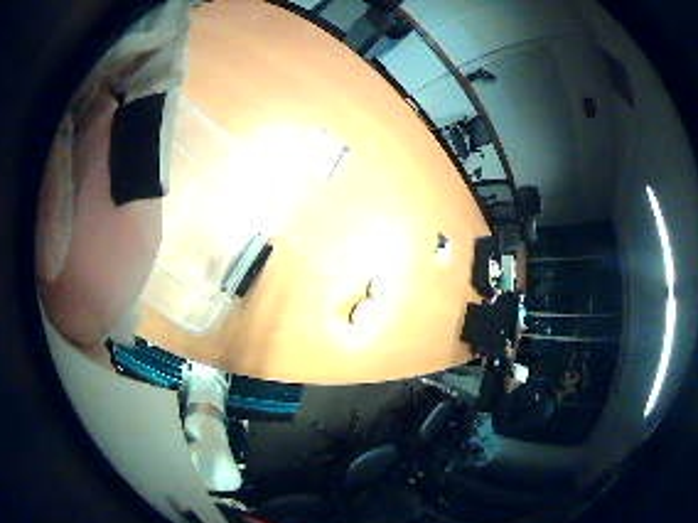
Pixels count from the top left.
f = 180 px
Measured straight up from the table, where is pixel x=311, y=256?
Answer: 0.0 centimetres.
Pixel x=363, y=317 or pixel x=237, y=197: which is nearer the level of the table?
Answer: Pixel x=237, y=197.
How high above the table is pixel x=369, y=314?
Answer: 8.1 centimetres.
